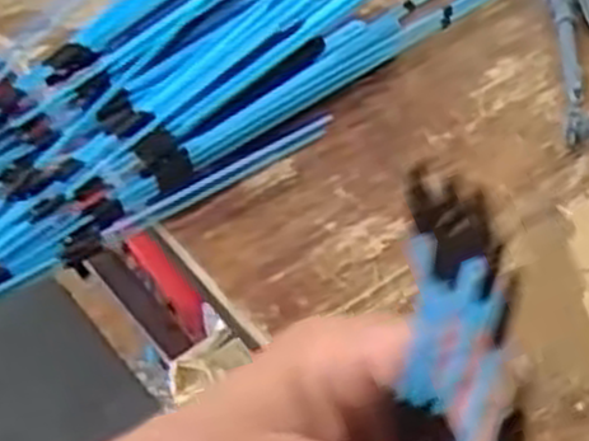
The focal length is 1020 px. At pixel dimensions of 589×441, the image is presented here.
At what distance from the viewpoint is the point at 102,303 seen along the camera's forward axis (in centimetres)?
172.4

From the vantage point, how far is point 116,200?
0.583m

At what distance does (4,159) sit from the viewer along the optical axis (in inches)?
25.10

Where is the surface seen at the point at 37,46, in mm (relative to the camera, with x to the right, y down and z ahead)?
(-162, -115, 748)

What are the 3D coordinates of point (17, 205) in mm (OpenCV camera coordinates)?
(-137, -7, 587)

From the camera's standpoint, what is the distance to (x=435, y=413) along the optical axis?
245mm

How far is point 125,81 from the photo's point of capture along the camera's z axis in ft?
2.151

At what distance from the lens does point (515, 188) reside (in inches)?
21.86

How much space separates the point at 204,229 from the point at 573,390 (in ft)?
0.747

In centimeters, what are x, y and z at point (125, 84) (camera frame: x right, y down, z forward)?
(-9.5, -8.1, 65.9)

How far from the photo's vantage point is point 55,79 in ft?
2.215

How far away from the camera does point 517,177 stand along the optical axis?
559 millimetres

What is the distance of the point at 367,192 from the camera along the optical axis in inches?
22.75
